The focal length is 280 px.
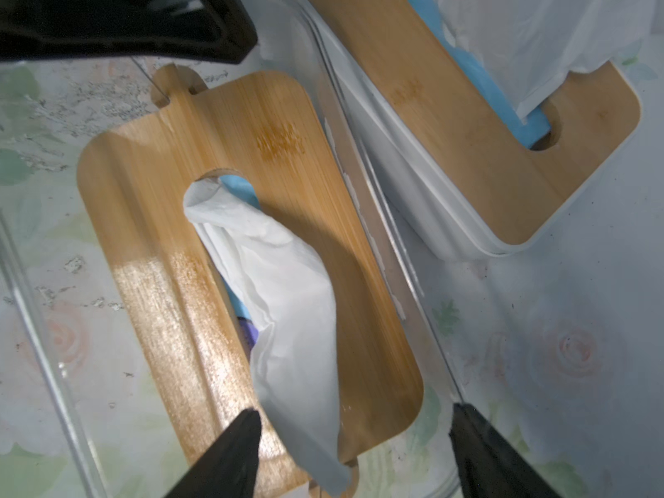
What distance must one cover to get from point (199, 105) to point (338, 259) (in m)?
0.09

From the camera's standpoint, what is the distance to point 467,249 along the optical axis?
0.16m

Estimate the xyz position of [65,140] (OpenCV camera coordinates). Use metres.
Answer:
(-0.179, -0.068, 0.203)

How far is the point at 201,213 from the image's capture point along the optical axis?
126mm

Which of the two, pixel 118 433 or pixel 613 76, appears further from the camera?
pixel 118 433

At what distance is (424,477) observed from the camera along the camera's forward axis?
0.19m

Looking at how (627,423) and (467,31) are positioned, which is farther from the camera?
(627,423)

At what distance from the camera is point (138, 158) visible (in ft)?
0.45

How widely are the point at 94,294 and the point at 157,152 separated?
12.0 centimetres

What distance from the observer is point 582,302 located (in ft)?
0.69

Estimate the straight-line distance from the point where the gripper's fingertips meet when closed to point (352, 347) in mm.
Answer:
37

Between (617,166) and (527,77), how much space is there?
6.80 inches

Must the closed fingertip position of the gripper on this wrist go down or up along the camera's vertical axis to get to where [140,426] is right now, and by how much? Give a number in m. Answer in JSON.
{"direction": "down", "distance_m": 0.055}

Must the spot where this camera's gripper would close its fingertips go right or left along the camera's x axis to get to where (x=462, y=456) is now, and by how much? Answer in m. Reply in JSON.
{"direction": "right", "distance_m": 0.033}

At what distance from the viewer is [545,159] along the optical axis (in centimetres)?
14.4

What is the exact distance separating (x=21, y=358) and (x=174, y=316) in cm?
14.5

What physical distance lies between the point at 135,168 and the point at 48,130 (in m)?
0.13

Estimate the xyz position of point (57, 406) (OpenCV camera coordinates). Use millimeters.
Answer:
(-177, 94, 189)

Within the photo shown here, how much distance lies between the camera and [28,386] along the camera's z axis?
0.19m

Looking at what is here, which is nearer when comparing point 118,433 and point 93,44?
point 93,44

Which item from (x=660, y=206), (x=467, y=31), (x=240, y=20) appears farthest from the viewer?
(x=660, y=206)

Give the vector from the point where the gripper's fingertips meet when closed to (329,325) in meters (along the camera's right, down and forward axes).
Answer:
(-0.007, -0.026, 0.015)

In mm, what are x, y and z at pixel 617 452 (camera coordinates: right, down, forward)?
(225, 150, 201)

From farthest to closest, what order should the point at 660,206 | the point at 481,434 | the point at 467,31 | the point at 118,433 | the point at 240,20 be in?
the point at 660,206 → the point at 118,433 → the point at 467,31 → the point at 240,20 → the point at 481,434

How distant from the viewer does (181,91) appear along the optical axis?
0.14m

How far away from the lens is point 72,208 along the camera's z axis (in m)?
0.20

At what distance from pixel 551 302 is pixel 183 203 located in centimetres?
25.9
